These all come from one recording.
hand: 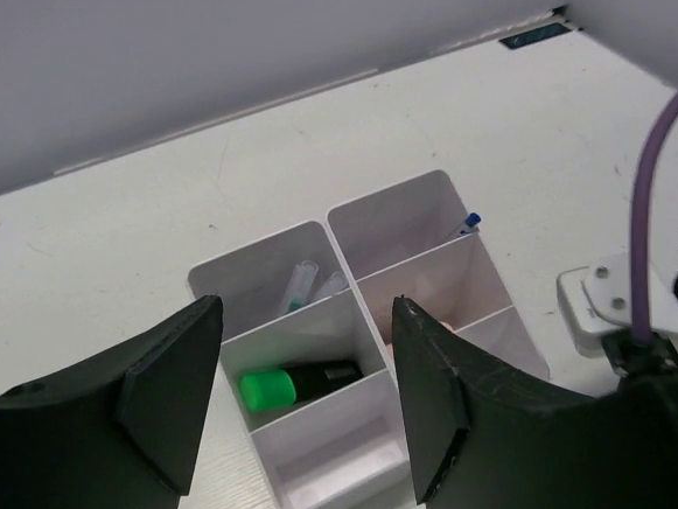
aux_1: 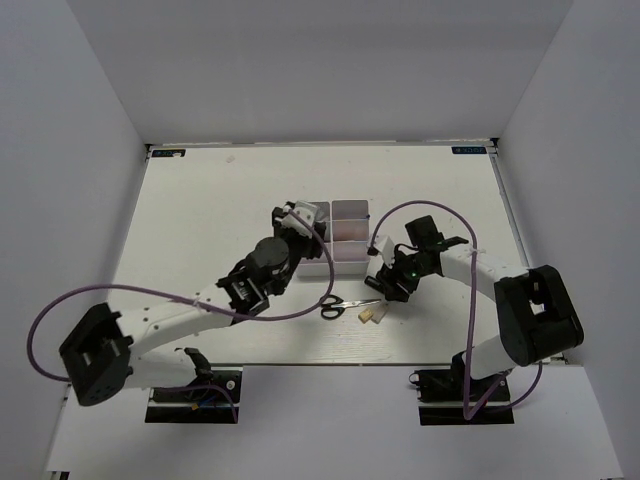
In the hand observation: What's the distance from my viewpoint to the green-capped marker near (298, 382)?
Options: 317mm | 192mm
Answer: 317mm
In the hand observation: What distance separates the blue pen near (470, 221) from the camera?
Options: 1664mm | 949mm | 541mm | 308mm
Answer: 308mm
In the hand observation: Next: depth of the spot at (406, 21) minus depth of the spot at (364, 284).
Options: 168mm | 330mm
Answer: 330mm
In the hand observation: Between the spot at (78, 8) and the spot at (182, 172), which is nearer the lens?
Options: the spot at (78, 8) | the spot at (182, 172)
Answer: the spot at (78, 8)
